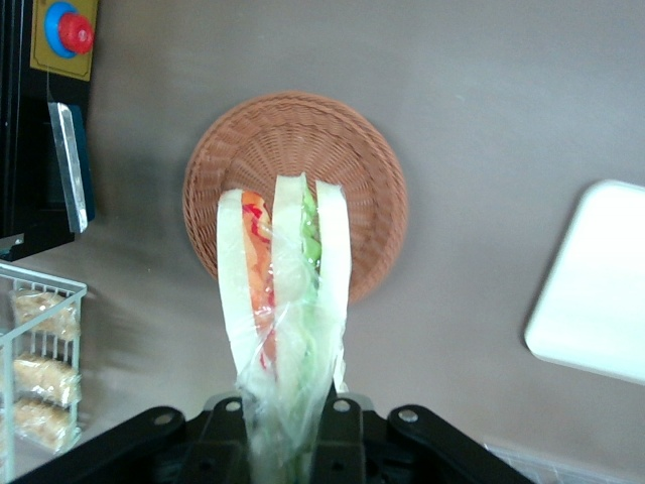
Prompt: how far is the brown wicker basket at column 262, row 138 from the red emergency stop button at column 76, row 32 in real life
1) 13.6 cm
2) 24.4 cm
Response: 2

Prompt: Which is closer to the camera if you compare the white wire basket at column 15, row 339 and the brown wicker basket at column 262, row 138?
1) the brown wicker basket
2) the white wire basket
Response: 1

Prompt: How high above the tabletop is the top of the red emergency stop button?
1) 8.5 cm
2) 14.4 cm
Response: 1

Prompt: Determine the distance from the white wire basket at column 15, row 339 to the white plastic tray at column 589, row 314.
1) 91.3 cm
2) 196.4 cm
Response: 1

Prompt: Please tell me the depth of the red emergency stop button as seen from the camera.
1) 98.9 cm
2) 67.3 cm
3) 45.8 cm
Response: 3

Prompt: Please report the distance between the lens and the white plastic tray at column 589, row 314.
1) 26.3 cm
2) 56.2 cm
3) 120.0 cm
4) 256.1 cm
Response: 2

